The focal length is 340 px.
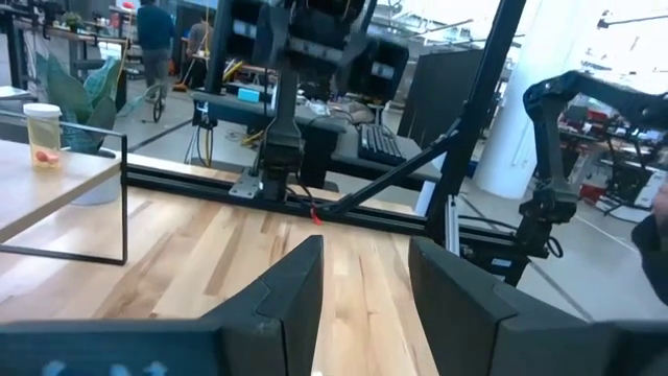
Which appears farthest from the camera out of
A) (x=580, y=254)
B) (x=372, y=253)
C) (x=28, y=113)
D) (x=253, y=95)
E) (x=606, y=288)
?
(x=580, y=254)

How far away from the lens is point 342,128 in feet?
3.215

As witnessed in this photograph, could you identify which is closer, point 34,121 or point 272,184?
point 34,121

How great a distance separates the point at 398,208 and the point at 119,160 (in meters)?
0.600

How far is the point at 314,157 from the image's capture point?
0.993 meters

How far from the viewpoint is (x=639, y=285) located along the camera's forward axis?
8.757 ft

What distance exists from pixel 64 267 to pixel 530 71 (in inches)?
162.60

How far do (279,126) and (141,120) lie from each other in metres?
3.960

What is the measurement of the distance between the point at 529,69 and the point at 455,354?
13.724ft

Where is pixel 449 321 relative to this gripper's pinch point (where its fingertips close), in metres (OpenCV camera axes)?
(0.015, 0.010, -0.034)

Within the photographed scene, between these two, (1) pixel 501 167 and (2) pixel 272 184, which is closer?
(2) pixel 272 184

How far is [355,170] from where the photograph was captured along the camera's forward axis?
0.980m

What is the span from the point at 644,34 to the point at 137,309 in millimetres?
5491

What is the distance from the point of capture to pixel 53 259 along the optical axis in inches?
16.65

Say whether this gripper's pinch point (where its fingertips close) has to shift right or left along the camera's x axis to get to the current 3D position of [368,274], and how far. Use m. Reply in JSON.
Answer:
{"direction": "right", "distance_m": 0.042}

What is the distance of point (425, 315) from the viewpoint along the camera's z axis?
0.090 metres

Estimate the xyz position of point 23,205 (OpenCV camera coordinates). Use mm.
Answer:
(-251, 11, 268)

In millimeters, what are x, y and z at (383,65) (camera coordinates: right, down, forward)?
(47, -128, 344)

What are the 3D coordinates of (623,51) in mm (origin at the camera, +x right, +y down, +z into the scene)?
(3372, -1640, 3936)

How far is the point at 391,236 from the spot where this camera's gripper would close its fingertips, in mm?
603

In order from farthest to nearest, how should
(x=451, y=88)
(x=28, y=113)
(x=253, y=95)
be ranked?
(x=451, y=88) > (x=253, y=95) > (x=28, y=113)

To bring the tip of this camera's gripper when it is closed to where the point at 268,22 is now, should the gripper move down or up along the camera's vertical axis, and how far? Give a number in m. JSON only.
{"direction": "up", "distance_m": 0.172}

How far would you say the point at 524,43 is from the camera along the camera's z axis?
3.450 metres

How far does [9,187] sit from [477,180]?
164.37 inches

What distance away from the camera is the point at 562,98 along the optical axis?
678mm

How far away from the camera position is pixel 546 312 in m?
0.060

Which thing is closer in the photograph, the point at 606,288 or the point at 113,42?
the point at 606,288
